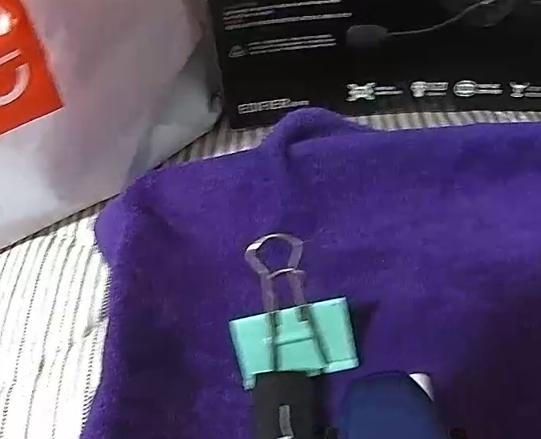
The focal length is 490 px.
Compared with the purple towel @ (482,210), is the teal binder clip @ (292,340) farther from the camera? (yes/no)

no

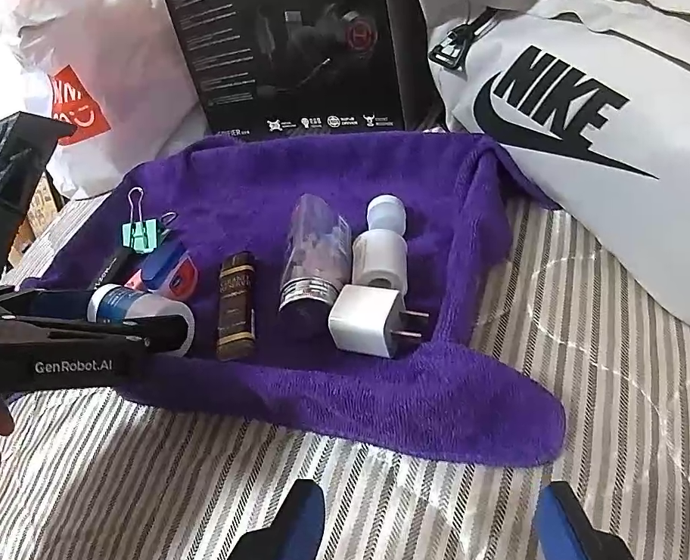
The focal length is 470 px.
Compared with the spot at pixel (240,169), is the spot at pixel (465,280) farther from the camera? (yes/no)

no

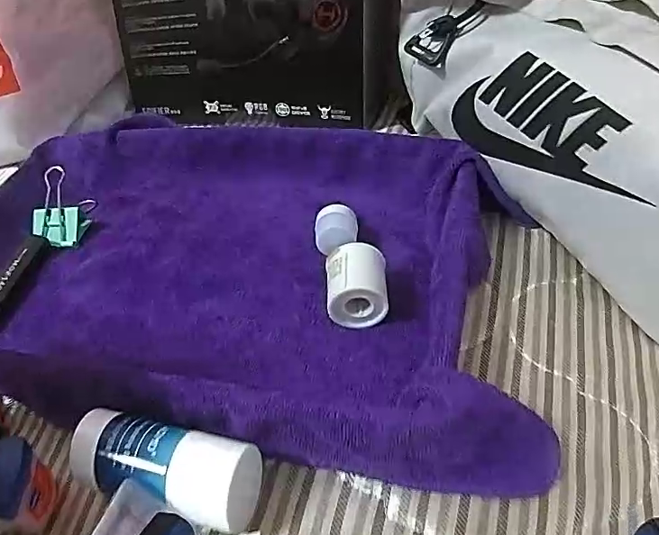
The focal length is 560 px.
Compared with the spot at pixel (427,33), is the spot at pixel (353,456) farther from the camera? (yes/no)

no

